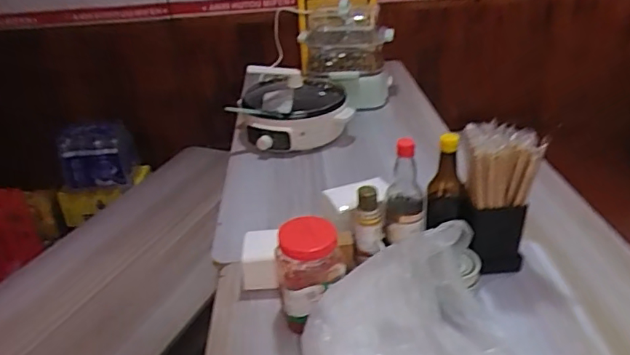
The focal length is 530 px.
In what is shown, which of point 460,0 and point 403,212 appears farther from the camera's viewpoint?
point 460,0

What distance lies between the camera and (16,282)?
5.619ft

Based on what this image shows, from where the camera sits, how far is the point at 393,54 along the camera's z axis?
264.5cm

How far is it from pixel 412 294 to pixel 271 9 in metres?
2.161

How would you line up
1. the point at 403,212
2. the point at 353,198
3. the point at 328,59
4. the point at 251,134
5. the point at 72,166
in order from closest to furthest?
1. the point at 403,212
2. the point at 353,198
3. the point at 251,134
4. the point at 328,59
5. the point at 72,166

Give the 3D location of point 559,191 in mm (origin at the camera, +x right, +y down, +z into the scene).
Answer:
(820, 48, 1772)

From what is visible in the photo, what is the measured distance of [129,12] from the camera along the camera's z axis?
2.239 m

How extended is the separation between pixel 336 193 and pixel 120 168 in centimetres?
137.9

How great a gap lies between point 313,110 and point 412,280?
90.1 cm

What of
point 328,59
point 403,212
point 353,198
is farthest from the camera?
point 328,59

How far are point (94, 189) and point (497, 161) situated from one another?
6.131 feet

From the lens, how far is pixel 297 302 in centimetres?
79.9

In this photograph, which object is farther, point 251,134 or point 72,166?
point 72,166

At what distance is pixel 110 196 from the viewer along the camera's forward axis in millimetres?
2237

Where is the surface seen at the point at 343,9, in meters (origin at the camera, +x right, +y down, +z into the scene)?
(0.100, -0.597, 1.879)

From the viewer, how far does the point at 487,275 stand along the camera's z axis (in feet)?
3.040

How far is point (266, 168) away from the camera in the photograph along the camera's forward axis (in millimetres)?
1492

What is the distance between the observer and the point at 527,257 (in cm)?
95.1

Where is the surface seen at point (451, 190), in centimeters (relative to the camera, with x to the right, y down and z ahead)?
(23.7, 2.3, 91.7)

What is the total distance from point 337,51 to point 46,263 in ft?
4.091

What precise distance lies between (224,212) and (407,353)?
69.1 cm

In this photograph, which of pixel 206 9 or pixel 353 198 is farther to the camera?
pixel 206 9

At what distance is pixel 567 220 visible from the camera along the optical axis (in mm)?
1750
